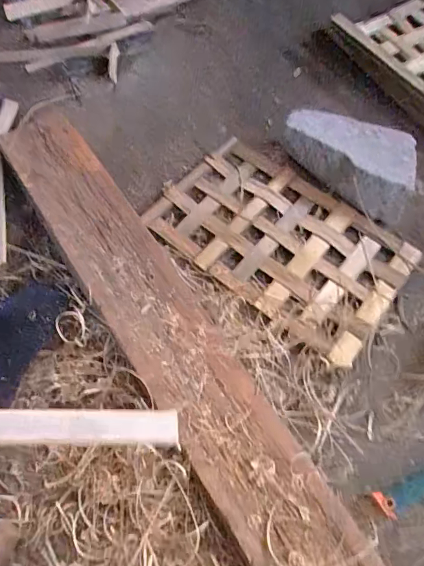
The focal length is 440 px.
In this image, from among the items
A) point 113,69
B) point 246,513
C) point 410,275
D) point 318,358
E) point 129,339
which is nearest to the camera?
point 246,513

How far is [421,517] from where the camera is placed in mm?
506

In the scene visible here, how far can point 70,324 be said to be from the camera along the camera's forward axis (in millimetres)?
556

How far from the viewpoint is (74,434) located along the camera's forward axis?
28.7 cm

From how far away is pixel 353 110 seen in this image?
754 mm

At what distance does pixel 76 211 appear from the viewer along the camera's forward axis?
60.7 centimetres

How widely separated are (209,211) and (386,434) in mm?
383

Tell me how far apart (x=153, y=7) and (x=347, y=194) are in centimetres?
56.0

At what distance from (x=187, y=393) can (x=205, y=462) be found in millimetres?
76

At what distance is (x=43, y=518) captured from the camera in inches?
18.68

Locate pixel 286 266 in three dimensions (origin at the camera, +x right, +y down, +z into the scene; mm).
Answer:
(105, -24, 629)

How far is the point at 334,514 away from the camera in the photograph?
0.455 meters

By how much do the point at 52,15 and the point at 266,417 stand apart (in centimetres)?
78.8

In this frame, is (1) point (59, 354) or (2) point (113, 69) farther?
(2) point (113, 69)

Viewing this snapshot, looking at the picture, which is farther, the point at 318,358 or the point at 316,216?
the point at 316,216

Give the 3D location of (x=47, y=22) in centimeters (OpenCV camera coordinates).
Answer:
(-29.7, -47.0, 78.4)

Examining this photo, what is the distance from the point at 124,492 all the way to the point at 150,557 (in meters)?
0.068

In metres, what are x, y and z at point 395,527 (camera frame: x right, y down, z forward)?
(0.204, 0.273, 0.502)

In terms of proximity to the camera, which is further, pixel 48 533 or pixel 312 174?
pixel 312 174

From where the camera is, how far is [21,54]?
0.762m

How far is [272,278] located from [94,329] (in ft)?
0.820

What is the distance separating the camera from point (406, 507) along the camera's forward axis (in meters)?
0.509

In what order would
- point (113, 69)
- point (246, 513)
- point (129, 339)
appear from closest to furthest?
1. point (246, 513)
2. point (129, 339)
3. point (113, 69)
